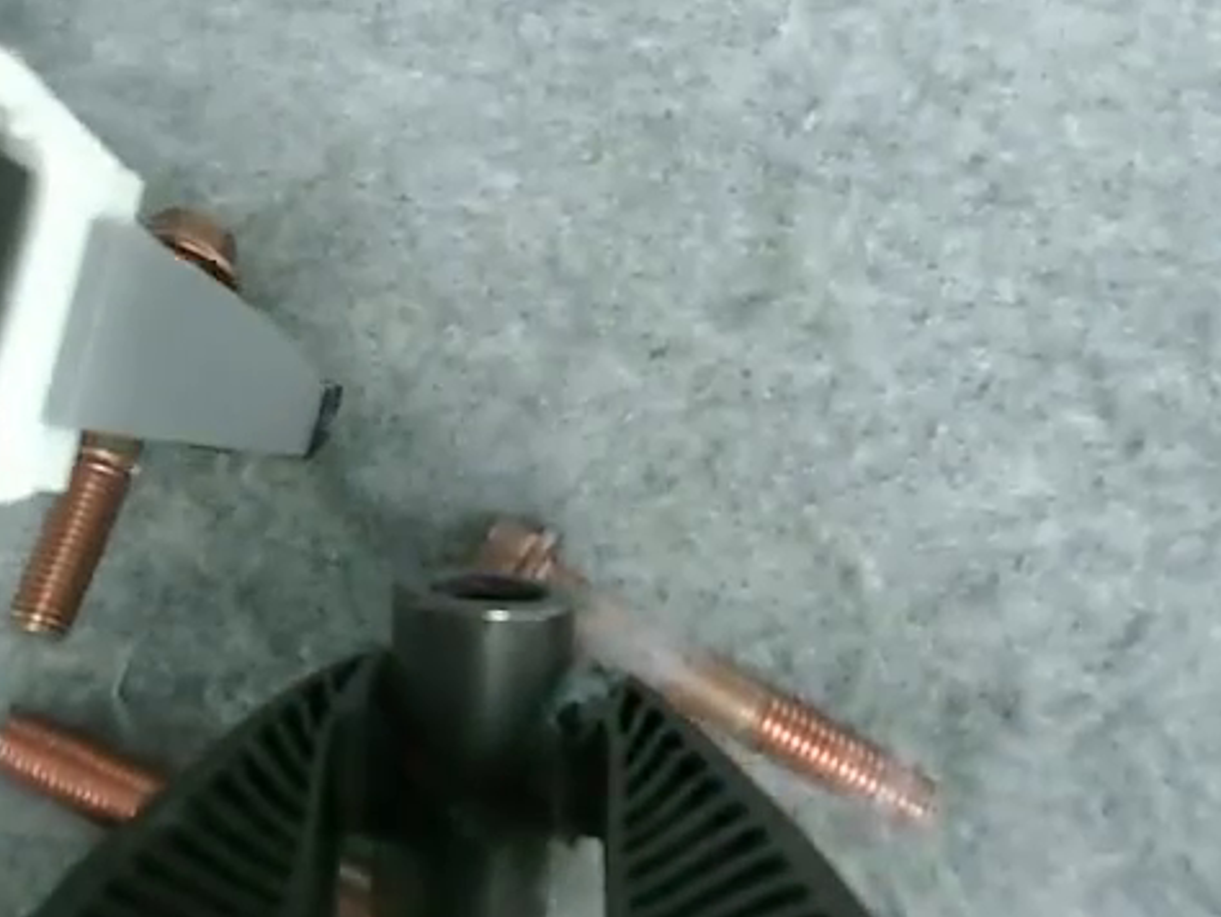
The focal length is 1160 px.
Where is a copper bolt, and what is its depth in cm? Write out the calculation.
Location: (714, 691)
Edge pixels: (488, 537), (919, 819)
Apparent size = √((919 − 488)² + (819 − 537)²) = 515 px
Physical size ≈ 7.1 cm
Depth = focal length × physical size / apparent size = 1160 × 7.1 / 515 = 16.0 cm
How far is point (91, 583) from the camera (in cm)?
17.7
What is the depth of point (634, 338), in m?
0.196
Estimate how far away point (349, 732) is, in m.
0.114
